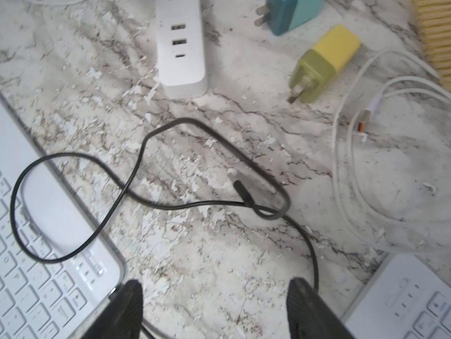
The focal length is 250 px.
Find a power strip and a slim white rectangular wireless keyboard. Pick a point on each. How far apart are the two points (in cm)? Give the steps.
Power strip: at (178, 11), depth ≈ 22.1 cm
Slim white rectangular wireless keyboard: at (417, 327), depth ≈ 17.7 cm
Offset across the image ≈ 29.5 cm
Depth offset = 22.1 − 17.7 = 4.4 cm
Straight-line distance = √(offset across the image² + depth offset²) = √(29.5² + 4.4²) = 29.8 cm
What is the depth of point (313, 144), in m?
0.213
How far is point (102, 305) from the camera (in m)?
0.201
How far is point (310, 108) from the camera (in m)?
0.219
